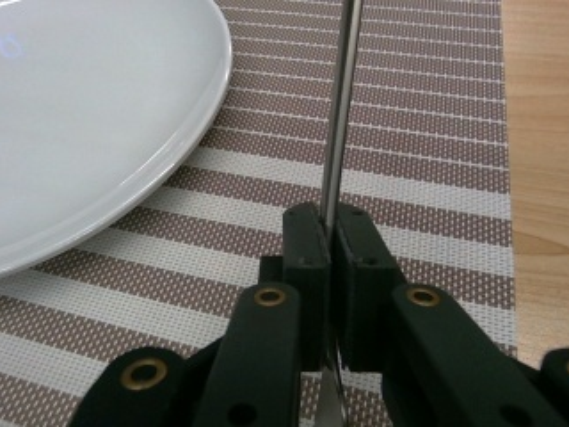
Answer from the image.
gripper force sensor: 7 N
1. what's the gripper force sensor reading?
7 N
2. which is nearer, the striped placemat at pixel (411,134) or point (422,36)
the striped placemat at pixel (411,134)
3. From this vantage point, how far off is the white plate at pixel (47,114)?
approx. 18.0 centimetres
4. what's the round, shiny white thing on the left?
a white plate
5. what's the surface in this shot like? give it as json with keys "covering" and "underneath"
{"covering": "brown and white striped woven mat", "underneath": "light wood surface"}
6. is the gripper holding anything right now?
yes, it's holding a thin, shiny metal utensil upright between its black fingers.
